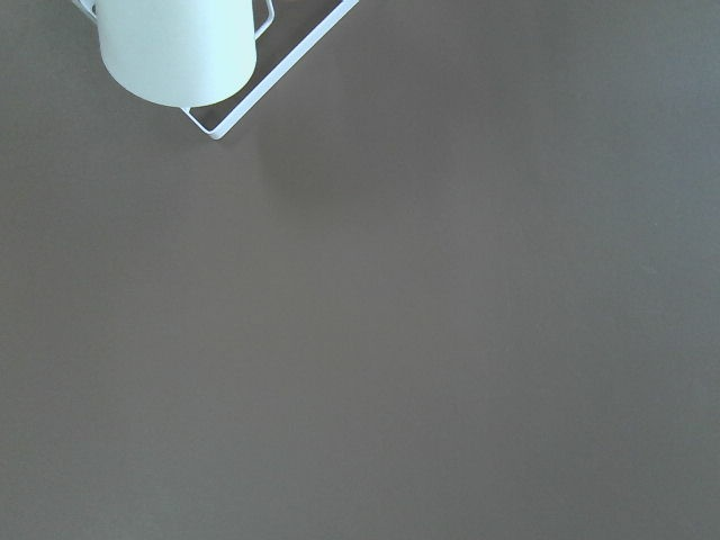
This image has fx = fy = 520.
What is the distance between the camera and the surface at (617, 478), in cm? It's 33.3 centimeters away.
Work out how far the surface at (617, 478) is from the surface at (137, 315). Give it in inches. They're about 12.9 inches apart.
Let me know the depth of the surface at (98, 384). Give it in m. Roughly 0.345 meters from the viewpoint.
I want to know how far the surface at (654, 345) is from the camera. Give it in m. I'd say 0.335 meters.
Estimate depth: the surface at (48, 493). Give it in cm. About 34.4 centimeters.
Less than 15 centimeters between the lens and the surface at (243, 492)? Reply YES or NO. NO.
